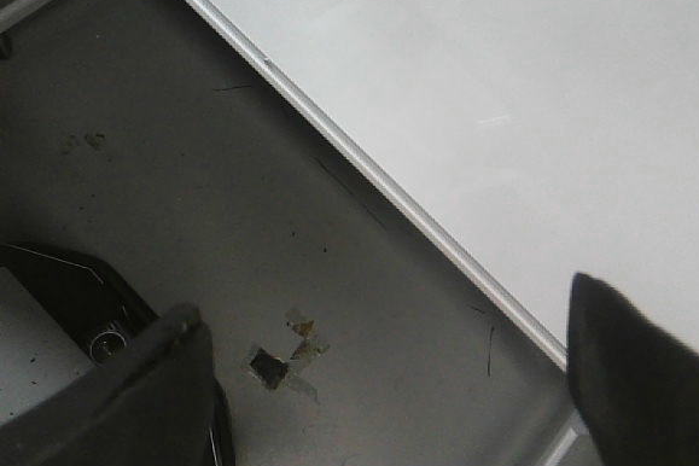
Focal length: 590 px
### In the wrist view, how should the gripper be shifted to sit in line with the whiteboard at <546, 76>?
Right: 9.9 cm, then up: 0.0 cm.

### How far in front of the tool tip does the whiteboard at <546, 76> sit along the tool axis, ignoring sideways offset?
Around 28.0 cm.

